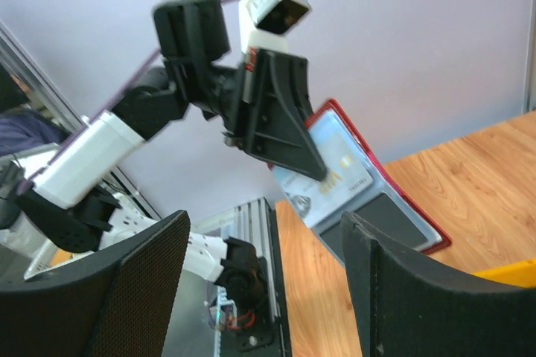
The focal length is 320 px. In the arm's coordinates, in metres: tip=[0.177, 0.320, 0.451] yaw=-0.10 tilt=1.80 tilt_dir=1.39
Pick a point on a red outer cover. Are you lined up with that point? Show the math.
Red outer cover: pixel (332, 105)
Spot straight below the gripper: below the picture
Gap right in the picture ≈ 0.048 m
Gap up in the picture ≈ 0.146 m
Picture right, in the arm's axes = (cos(yaw), sin(yaw)) = (cos(-0.10), sin(-0.10)) = (0.995, -0.100)
Picture up, in the arm's axes = (-sin(yaw), cos(yaw)) = (0.100, 0.995)
Move = gap right × picture right + gap up × picture up = 0.048 × (0.995, -0.100) + 0.146 × (0.100, 0.995) = (0.062, 0.140) m
Goal = tip + move = (0.177, 0.320) + (0.062, 0.140) = (0.239, 0.460) m
Length of the move = √(0.062² + 0.140²) = 0.153 m
Lined up (within 0.02 m)? 0.153 ≥ 0.02, so no
